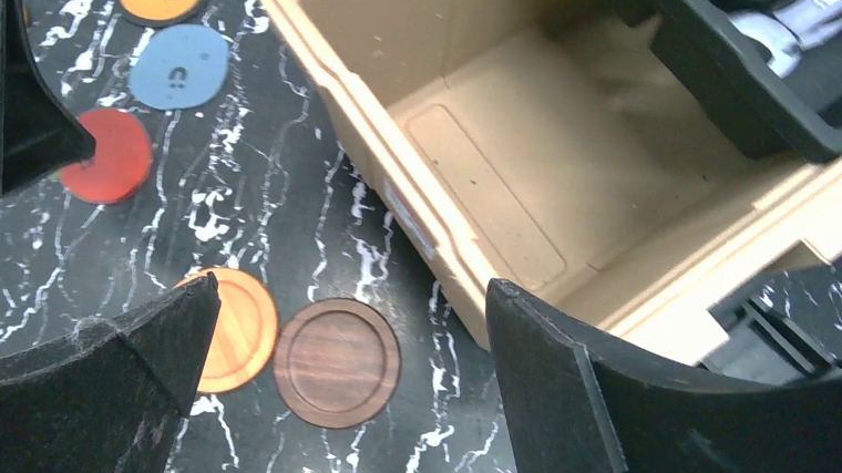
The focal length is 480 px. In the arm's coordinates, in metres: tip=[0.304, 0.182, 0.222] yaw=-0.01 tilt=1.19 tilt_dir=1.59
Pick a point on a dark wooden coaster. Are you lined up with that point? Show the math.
Dark wooden coaster: pixel (338, 357)
Spot straight below the gripper: (378, 344)
Error right in the image: about -0.028 m
Error up in the image: about -0.008 m
Image right, in the arm's axes = (cos(yaw), sin(yaw)) = (cos(-0.01), sin(-0.01)) = (1.000, -0.010)
Image up, in the arm's axes = (-sin(yaw), cos(yaw)) = (0.010, 1.000)
Move = error right * image right + error up * image up = -0.028 * (1.000, -0.010) + (-0.008) * (0.010, 1.000) = (-0.028, -0.008) m
Target = tip + move = (0.304, 0.182) + (-0.028, -0.008) = (0.276, 0.174) m
Distance to move = sqrt((-0.028)^2 + (-0.008)^2) = 0.029 m
Lined up (within 0.02 m)? 0.029 >= 0.02, so no
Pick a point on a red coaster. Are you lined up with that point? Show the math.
Red coaster: pixel (103, 180)
Spot straight below the gripper: (378, 344)
Error right in the image: about -0.219 m
Error up in the image: about 0.132 m
Image right, in the arm's axes = (cos(yaw), sin(yaw)) = (cos(-0.01), sin(-0.01)) = (1.000, -0.010)
Image up, in the arm's axes = (-sin(yaw), cos(yaw)) = (0.010, 1.000)
Move = error right * image right + error up * image up = -0.219 * (1.000, -0.010) + 0.132 * (0.010, 1.000) = (-0.218, 0.134) m
Target = tip + move = (0.304, 0.182) + (-0.218, 0.134) = (0.086, 0.316) m
Distance to move = sqrt((-0.218)^2 + 0.134^2) = 0.256 m
Lined up (within 0.02 m)? 0.256 >= 0.02, so no
